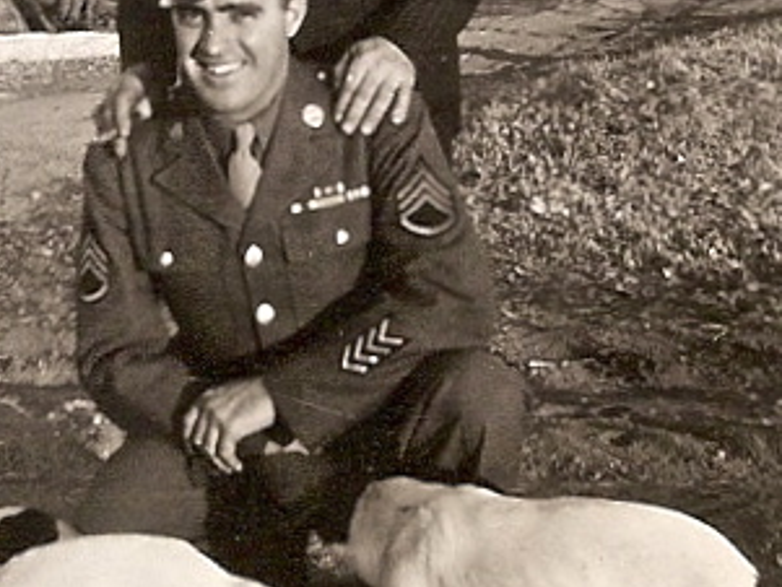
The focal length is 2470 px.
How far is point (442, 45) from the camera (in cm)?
370.1
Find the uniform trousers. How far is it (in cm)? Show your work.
Position in the image: (326, 481)
Edge pixels: (81, 528), (523, 409)
Size in pixels = √((523 - 81)² + (528 - 409)²) = 458 px
Physical size ≈ 64.6 cm
Depth = focal length × physical size / size in pixels = 2470 × 64.6 / 458 = 348.4 cm
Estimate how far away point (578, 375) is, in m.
4.721
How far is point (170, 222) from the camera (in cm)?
352.9
